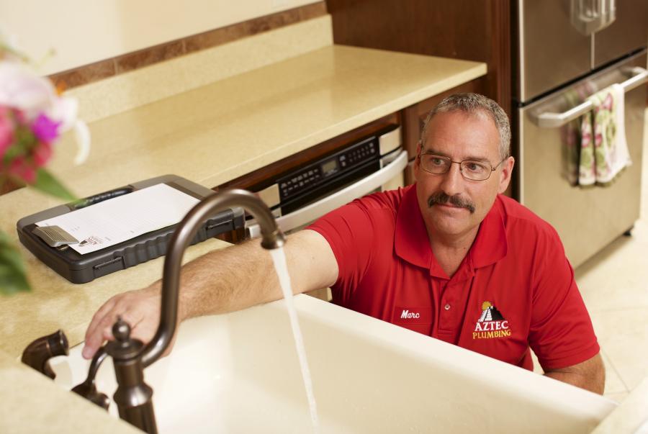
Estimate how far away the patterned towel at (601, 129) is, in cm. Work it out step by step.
Edge pixels: (606, 87), (605, 184)
True span ≈ 34.6 cm
Span in the image = √((606 - 605)² + (184 - 87)²) = 97 px
Focal length ≈ 770 px
Distance from the camera = focal length · true span / span in the image = 770 · 34.6 / 97 = 274.7 cm
